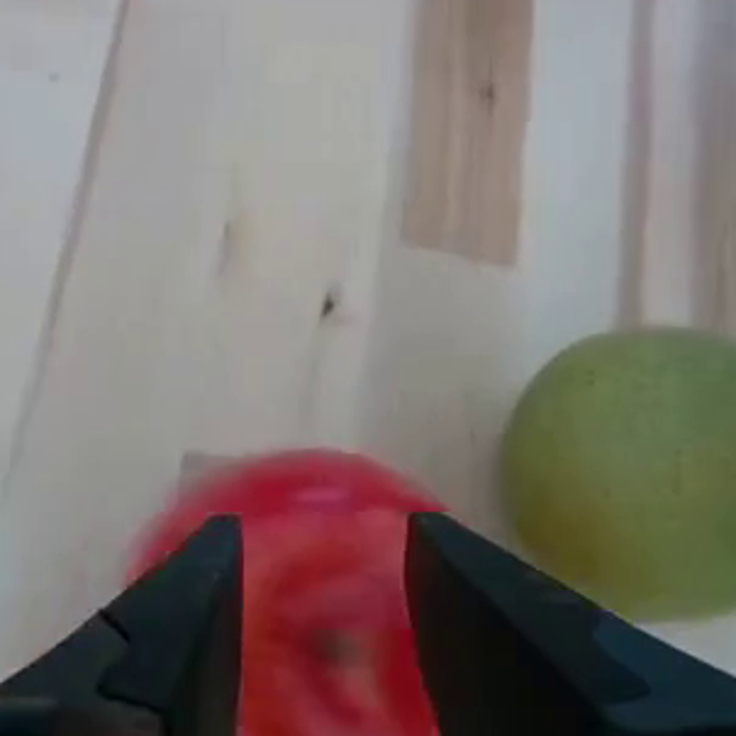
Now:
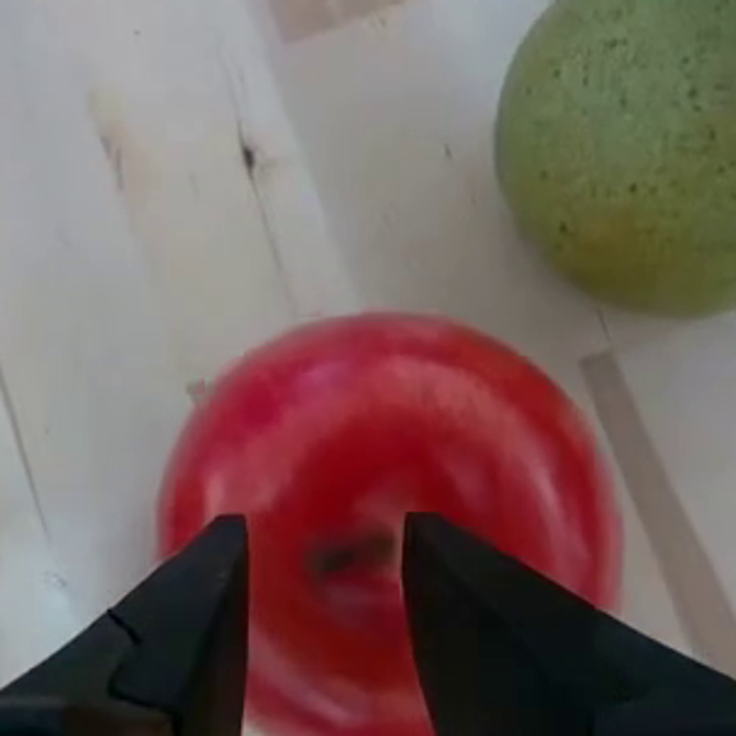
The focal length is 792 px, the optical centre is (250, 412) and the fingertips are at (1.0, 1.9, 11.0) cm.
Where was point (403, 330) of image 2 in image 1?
[401, 501]
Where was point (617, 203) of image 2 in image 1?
[590, 497]
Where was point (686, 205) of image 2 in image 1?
[638, 527]
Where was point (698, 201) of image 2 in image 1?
[648, 528]
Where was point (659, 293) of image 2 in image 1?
[593, 579]
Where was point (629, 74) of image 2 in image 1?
[643, 414]
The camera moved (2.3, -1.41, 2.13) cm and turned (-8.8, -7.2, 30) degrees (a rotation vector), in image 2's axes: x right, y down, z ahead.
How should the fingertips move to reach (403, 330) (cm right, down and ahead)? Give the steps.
Same point in image 1: (401, 501)
Lens distortion: small
With the camera's turn undone = (401, 501) rotated by (8.8, 7.2, -30) degrees = (497, 268)
Parallax in x = 497 - 403 = 94 px
Pixels from centre = 497 - 250 = 247 px
Depth = (focal length * move right - pixels from centre * move ahead) / parallax = (792 * 2.3 - 247 * 2.13) / 94 = (1821.6 - 526.11) / 94 = 1295.49 / 94 = 13.8 cm
Right of the camera = (x - centre x) * depth / focal length = (403 - 250) * 13.8 / 792 = 2.7 cm
Down from the camera = (y - centre y) * depth / focal length = (330 - 412) * 13.8 / 792 = -1.4 cm
Offset = (right, down, depth) - fingertips = (2.7, -1.4, 13.8) - (1.0, 1.9, 11.0) = (1.7, -3.3, 2.8) cm
Between the fingers? no
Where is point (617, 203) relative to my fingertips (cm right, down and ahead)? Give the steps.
Same point in image 1: (590, 497)
Lens distortion: small
With the camera's turn undone = (590, 497) rotated by (8.8, 7.2, -30) degrees = (681, 159)
Parallax in x = 681 - 617 = 64 px
Pixels from centre = 681 - 250 = 431 px
Depth = (focal length * move right - pixels from centre * move ahead) / parallax = (792 * 2.3 - 431 * 2.13) / 64 = (1821.6 - 918.03) / 64 = 903.57 / 64 = 14.1 cm
Right of the camera = (x - centre x) * depth / focal length = (617 - 250) * 14.1 / 792 = 6.5 cm
Down from the camera = (y - centre y) * depth / focal length = (203 - 412) * 14.1 / 792 = -3.7 cm
Offset = (right, down, depth) - fingertips = (6.5, -3.7, 14.1) - (1.0, 1.9, 11.0) = (5.5, -5.6, 3.1) cm
Between the fingers? no
